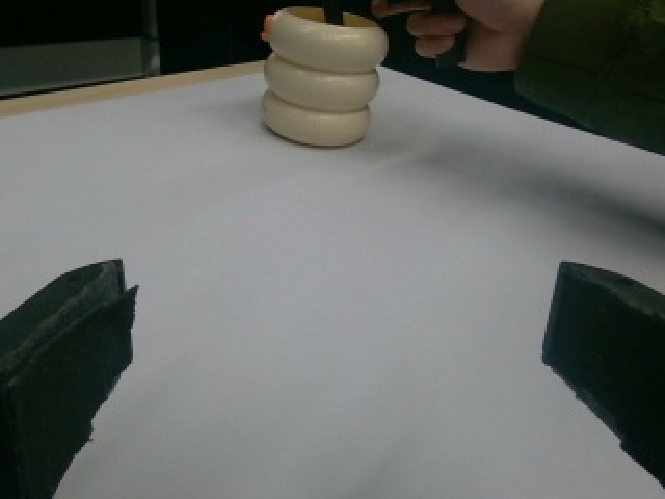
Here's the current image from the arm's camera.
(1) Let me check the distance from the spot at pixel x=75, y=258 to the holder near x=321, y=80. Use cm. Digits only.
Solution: 23.2
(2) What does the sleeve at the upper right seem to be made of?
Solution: Fabric
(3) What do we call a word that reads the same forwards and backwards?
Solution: It is called a palindrome.
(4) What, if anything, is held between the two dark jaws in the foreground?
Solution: Nothing
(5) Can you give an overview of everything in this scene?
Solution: A cream-coloured container shaped like three stacked rings, with a small orange part on its left side, stands near the far edge of a pale table. A person's hand, with a dark green sleeve, reaches in from the upper right holding something dark. Two dark gripper jaws stand open in the foreground with bare tabletop between them.
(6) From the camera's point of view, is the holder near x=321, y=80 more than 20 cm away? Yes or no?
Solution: yes
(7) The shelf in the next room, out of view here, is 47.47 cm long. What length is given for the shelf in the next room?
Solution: 47.47 cm
